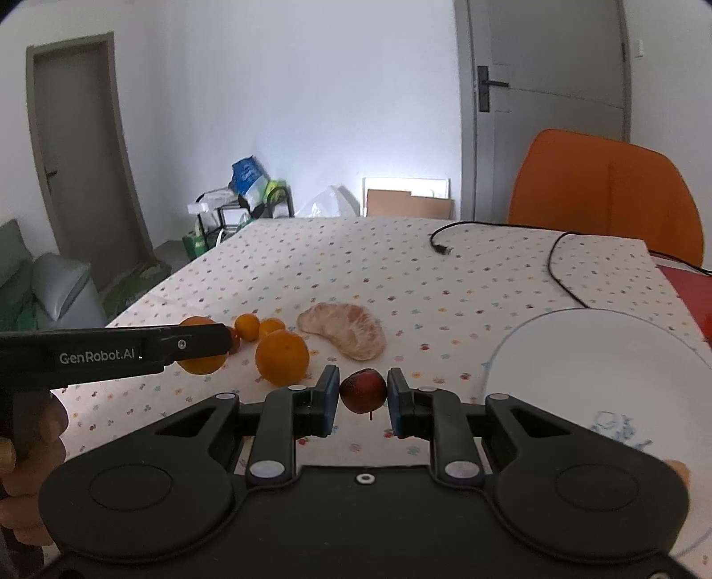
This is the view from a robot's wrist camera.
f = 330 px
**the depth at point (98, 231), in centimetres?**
192.4 cm

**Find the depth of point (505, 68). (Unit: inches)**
47.6 in

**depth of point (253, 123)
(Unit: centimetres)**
176.1 cm

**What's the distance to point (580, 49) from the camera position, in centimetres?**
100.3 cm

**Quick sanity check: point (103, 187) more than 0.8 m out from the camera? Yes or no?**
Yes

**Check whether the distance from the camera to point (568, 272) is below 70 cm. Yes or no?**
Yes

